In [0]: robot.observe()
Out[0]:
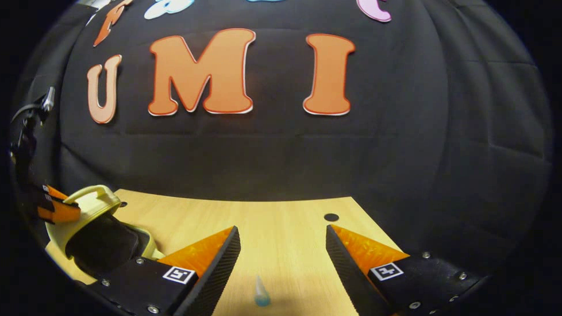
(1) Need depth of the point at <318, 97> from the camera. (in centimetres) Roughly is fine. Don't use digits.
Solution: fifty-five centimetres
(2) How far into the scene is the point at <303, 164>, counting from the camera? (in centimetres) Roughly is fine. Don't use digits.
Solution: sixty-four centimetres
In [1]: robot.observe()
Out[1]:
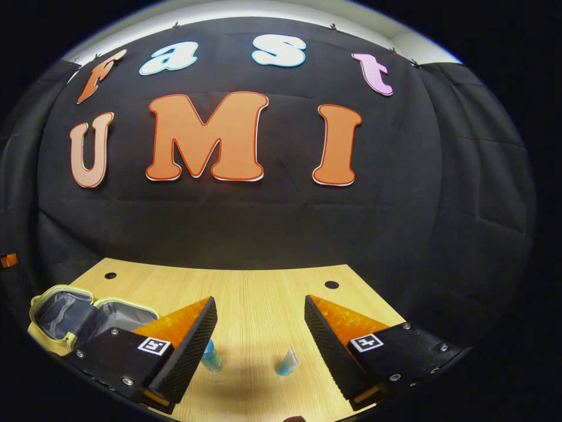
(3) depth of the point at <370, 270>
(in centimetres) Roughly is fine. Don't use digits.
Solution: eighty centimetres
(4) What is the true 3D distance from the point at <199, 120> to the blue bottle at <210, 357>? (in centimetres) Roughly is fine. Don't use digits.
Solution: sixty-three centimetres
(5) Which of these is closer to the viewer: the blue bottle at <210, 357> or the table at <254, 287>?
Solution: the blue bottle
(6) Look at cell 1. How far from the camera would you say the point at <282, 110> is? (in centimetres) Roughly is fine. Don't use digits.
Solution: fifty centimetres
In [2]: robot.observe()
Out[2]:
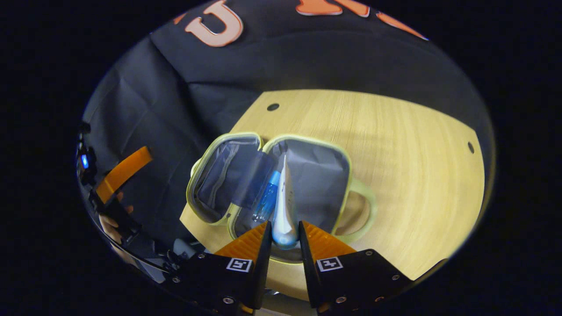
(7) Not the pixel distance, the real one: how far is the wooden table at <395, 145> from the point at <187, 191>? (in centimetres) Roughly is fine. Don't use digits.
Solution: sixty-four centimetres
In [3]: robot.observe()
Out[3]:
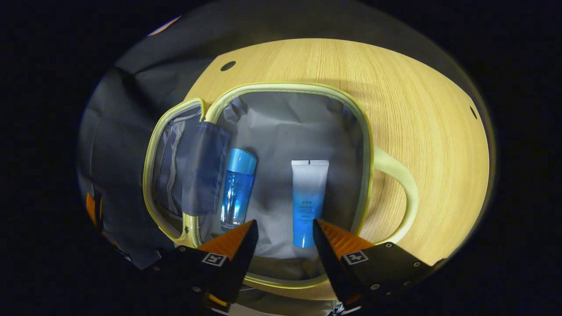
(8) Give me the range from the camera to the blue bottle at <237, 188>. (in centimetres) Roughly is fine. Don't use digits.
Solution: twenty centimetres
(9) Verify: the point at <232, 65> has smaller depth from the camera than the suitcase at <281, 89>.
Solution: no
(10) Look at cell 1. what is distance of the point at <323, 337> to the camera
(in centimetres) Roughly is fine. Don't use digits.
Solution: nine centimetres
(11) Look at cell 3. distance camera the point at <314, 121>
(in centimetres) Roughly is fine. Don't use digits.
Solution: nineteen centimetres
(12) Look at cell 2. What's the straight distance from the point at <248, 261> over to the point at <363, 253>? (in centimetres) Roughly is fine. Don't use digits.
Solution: seven centimetres
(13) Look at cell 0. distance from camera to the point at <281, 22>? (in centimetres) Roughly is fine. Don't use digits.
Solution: forty-three centimetres
